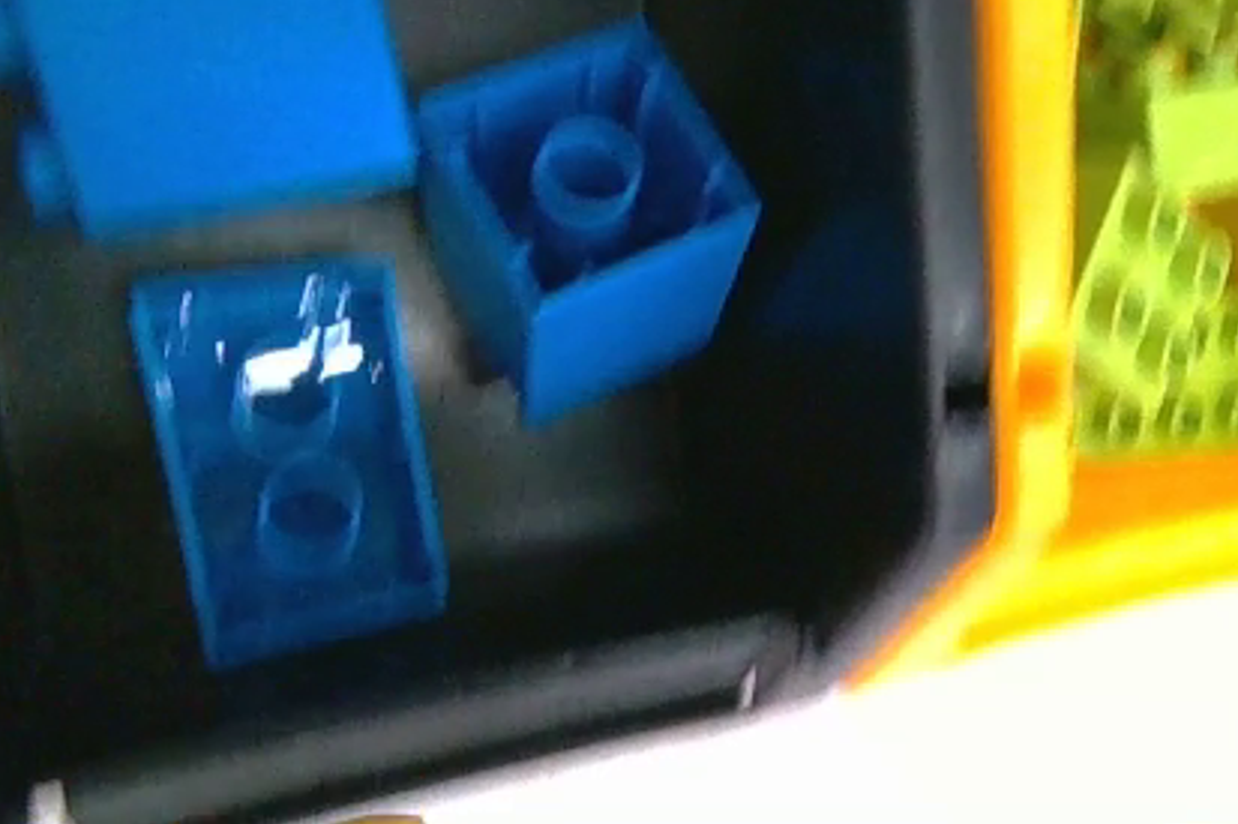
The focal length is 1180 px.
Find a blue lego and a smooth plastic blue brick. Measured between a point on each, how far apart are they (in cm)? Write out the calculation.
Blue lego: at (199, 46), depth ≈ 13.4 cm
Smooth plastic blue brick: at (274, 367), depth ≈ 15.3 cm
Difference in the image plane ≈ 3.5 cm
Depth difference = 15.3 - 13.4 = 1.9 cm
Total distance = √(difference in the image plane² + depth difference²) = √(3.5² + 1.9²) = 4.0 cm
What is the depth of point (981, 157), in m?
0.134
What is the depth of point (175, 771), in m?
0.136
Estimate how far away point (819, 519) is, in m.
0.162
